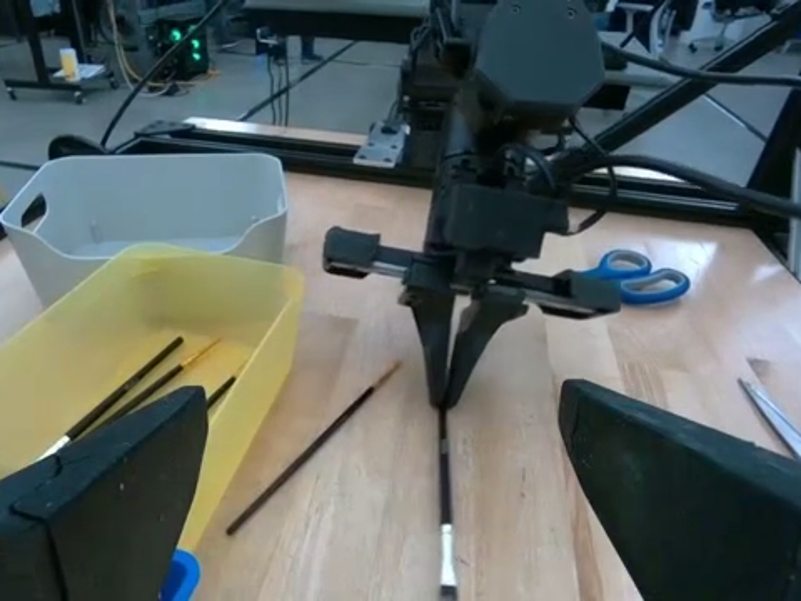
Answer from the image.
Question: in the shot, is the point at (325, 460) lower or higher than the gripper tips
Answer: Lower.

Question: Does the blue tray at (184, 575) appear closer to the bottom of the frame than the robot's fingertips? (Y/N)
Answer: Y.

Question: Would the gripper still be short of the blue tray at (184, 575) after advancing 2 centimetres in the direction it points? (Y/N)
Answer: Y.

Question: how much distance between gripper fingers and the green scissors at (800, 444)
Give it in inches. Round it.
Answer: 13 inches.

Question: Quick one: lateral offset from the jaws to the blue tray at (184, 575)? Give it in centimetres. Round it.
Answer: Left 6 centimetres.

